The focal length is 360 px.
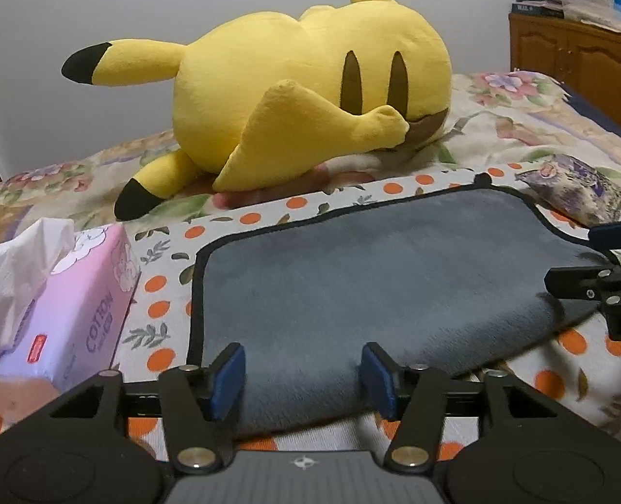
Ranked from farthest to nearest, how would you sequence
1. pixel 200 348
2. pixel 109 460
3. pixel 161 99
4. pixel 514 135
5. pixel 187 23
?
pixel 161 99 > pixel 187 23 > pixel 514 135 > pixel 200 348 > pixel 109 460

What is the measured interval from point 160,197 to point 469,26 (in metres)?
1.614

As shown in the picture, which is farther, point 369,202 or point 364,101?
point 364,101

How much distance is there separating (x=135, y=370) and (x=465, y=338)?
0.666ft

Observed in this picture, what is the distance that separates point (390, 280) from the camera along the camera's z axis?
0.233 meters

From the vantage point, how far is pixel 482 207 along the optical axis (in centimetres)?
29.8

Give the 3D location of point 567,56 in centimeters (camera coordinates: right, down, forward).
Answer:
(107.8, -83.4, 105.9)

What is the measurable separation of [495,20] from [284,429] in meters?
1.895

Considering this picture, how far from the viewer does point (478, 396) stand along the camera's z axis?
0.292ft

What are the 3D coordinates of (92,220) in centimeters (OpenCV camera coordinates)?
(-31.1, -4.8, 44.9)

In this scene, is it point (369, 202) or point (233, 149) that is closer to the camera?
point (369, 202)

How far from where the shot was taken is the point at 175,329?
23.6 centimetres

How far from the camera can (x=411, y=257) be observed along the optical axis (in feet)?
0.826

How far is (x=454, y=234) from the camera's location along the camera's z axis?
0.884 feet

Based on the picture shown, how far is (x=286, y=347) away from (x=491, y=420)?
132 millimetres

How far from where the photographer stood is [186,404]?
0.078 meters

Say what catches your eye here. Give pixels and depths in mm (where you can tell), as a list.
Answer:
- pink tissue box (55, 310): 177 mm
- wooden cabinet (602, 62)
- grey towel (351, 271): 247 mm
- yellow plush toy (302, 92): 316 mm

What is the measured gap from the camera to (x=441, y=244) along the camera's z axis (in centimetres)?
26.1
